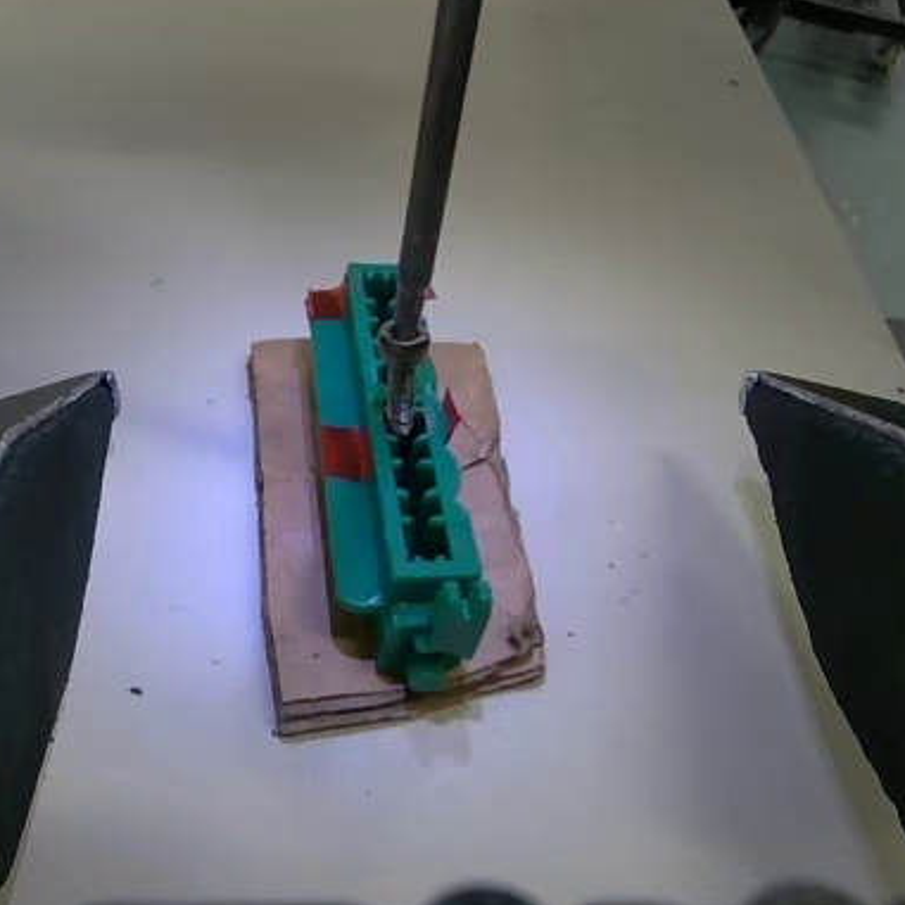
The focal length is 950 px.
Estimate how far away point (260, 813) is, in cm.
8.3
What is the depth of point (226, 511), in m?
0.11
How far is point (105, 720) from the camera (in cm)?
8.7
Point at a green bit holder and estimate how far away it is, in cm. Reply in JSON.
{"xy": [402, 552], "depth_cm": 8.8}
